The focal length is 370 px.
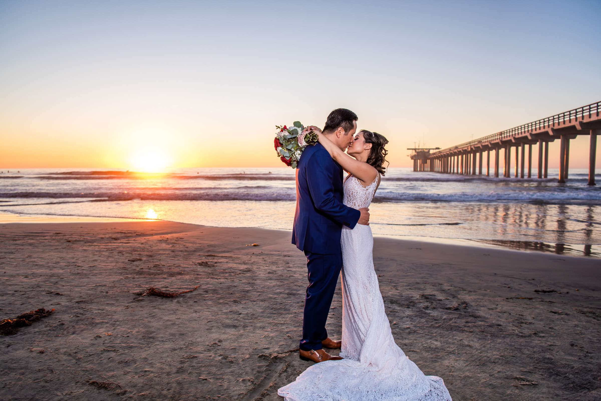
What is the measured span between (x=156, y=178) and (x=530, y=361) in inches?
1902

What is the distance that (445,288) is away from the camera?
180 inches

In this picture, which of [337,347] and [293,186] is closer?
[337,347]

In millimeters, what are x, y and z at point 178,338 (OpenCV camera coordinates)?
(-1021, 1155, 3104)

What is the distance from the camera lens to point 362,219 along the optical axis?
2842 mm

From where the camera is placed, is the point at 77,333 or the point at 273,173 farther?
the point at 273,173

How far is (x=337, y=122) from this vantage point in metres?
2.87

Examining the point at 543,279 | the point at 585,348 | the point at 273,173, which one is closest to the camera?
the point at 585,348

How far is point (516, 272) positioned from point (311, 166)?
4.33m

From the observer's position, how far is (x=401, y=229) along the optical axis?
396 inches

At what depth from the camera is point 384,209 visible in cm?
1587

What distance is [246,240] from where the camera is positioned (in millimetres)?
8062

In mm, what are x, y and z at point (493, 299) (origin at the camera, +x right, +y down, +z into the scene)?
(2166, 1109, 4156)

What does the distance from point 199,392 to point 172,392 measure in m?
0.17

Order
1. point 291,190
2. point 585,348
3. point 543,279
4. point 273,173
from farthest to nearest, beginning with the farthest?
point 273,173
point 291,190
point 543,279
point 585,348

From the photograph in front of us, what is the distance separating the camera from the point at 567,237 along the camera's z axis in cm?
881

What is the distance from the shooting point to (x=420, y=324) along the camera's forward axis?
11.3 feet

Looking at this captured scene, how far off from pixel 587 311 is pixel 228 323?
3598 mm

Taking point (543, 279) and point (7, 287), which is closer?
point (7, 287)

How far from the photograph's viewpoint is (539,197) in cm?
2106

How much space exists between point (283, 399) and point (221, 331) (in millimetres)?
1103

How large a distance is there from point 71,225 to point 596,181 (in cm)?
5353

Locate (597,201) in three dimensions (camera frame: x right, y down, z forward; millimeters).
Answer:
(15031, 32, 18797)
